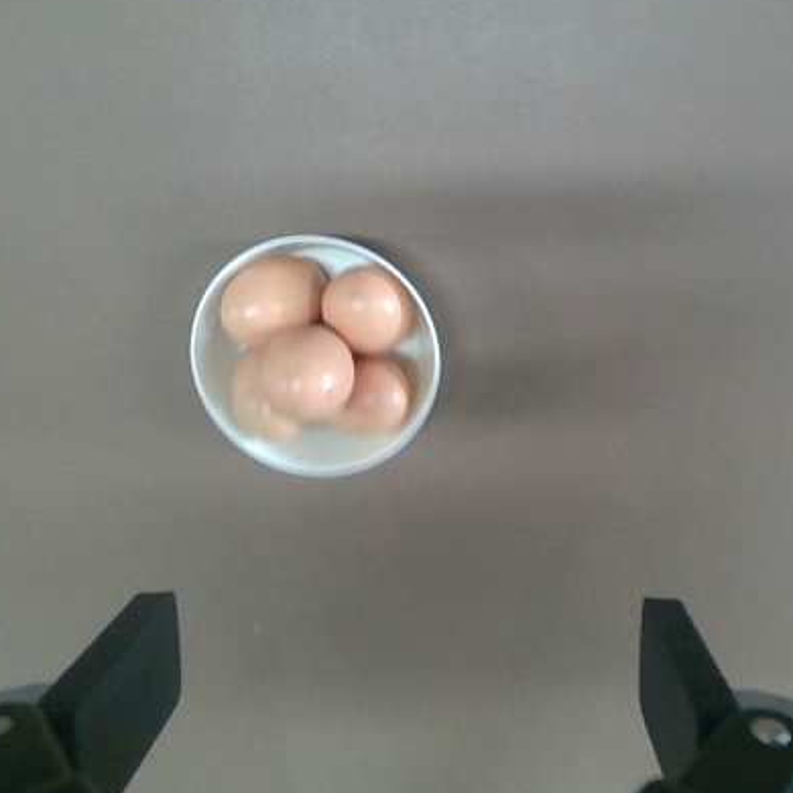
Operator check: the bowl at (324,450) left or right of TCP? left
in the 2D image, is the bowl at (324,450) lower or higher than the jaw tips higher
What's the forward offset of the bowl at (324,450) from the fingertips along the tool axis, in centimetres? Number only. 23.2
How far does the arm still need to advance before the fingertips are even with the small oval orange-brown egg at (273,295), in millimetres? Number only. 212
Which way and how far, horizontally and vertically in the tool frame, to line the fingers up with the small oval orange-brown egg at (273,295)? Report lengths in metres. left: 0.079; up: 0.052
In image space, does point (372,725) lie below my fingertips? yes
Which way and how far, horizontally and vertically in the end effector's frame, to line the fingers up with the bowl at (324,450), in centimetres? left: 6.1; down: 2.8
